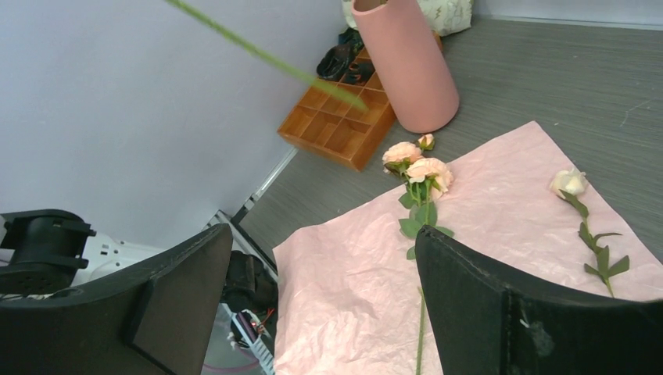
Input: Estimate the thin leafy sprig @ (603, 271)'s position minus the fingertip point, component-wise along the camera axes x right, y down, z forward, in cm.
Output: [34.7, 8.1, 26.7]
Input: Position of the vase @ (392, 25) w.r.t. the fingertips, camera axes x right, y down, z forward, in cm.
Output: [9.8, -25.8, 33.6]
